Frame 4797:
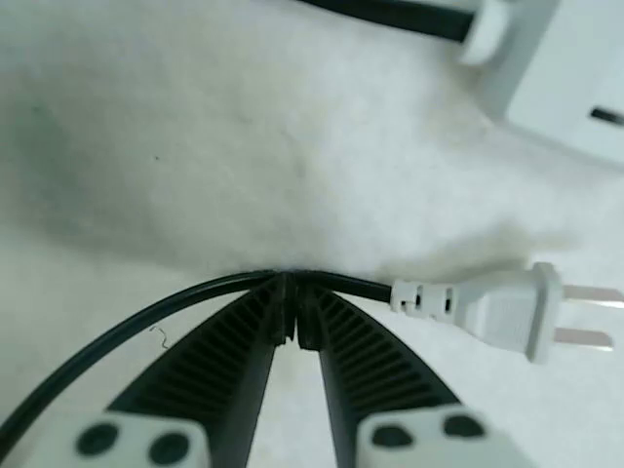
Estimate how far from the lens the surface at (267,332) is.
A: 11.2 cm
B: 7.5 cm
A: 11.2 cm
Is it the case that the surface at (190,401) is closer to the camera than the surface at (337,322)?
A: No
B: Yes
B: Yes
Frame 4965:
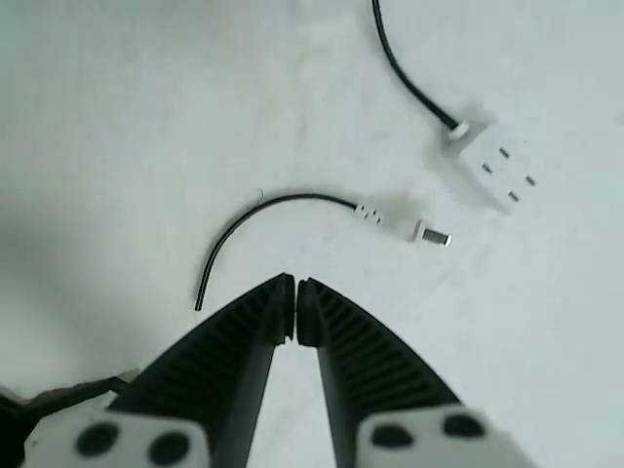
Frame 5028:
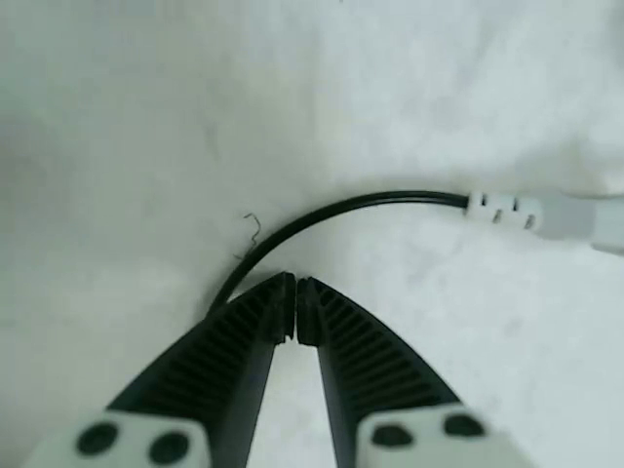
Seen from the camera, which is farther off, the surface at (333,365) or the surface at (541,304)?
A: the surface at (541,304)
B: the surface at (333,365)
A: the surface at (541,304)
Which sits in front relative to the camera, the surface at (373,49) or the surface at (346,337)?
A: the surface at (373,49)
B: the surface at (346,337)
B: the surface at (346,337)
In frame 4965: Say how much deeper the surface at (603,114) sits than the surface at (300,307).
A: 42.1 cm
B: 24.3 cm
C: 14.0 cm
C: 14.0 cm
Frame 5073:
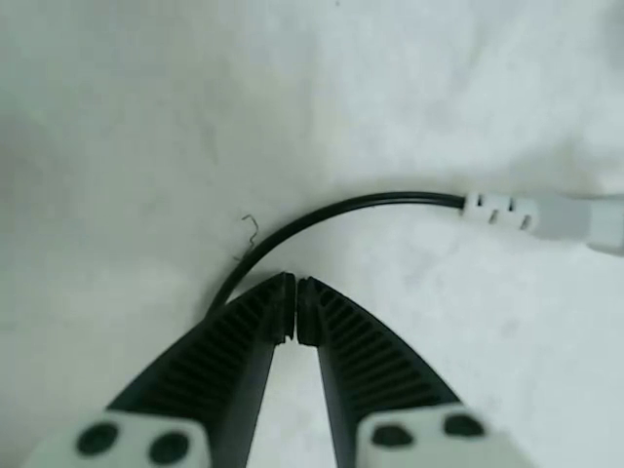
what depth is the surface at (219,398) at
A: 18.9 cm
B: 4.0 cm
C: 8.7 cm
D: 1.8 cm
C: 8.7 cm
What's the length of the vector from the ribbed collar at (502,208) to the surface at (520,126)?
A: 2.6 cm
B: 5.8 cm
A: 2.6 cm
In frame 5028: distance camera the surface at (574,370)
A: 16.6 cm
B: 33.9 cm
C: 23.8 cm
A: 16.6 cm
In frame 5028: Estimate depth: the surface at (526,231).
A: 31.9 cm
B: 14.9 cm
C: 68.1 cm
B: 14.9 cm
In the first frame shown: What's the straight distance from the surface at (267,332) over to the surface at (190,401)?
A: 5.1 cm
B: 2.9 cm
B: 2.9 cm
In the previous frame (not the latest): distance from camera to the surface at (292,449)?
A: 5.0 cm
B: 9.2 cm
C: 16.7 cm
C: 16.7 cm
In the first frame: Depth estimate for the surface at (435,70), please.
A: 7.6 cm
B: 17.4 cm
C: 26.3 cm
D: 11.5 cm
D: 11.5 cm
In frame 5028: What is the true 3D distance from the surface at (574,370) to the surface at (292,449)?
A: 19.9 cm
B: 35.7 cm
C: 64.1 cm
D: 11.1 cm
D: 11.1 cm
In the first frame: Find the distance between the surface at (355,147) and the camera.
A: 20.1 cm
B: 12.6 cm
B: 12.6 cm
